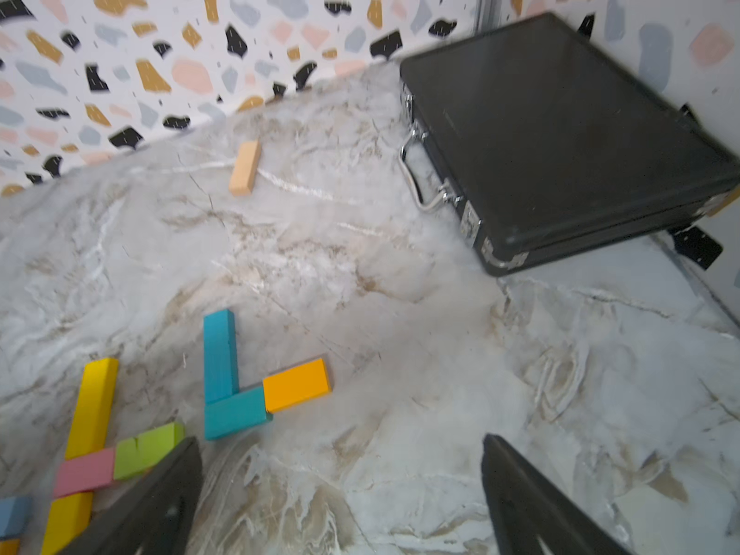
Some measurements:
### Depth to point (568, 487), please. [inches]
9.5

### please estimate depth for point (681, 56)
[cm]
31.0

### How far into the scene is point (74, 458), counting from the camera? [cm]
27.3

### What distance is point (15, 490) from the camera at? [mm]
279

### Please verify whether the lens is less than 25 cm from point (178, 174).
No.

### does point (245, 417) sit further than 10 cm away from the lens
Yes.

